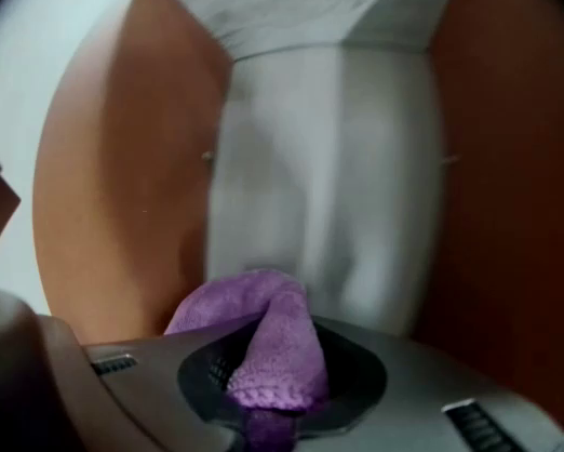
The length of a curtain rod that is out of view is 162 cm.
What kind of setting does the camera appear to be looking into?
It is looking into a narrow space with a pale grey surface between brown side panels.
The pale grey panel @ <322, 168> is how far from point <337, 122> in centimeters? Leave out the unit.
4.1
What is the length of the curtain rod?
162 cm
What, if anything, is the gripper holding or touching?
The gripper appears to be holding a purple cloth.
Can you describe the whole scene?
A gripper with a grey body and a dark central part is seen from above, with a soft purple cloth at its middle. Beyond it is a pale grey surface flanked by curved-looking brown panels. The view is slightly blurry and distorted by the lens.
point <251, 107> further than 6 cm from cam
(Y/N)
Y
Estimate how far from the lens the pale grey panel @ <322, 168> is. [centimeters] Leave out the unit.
11.7
